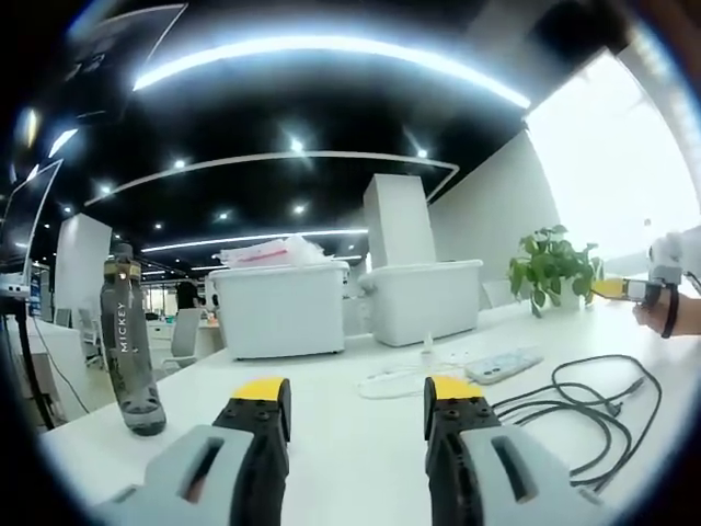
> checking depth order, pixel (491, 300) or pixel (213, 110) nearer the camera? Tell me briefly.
Looks like pixel (491, 300).
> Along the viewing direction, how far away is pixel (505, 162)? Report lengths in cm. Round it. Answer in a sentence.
It's roughly 246 cm from the lens.
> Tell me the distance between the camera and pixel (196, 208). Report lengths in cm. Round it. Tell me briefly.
Approximately 346 cm.
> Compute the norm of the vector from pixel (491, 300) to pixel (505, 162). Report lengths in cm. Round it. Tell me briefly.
Around 237 cm.
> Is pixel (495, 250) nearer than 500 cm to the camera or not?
Yes
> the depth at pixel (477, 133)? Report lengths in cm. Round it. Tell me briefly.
Somewhere near 244 cm.
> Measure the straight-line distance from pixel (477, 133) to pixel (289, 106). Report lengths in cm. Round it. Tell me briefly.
About 239 cm.
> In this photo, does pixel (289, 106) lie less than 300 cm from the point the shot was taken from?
Yes
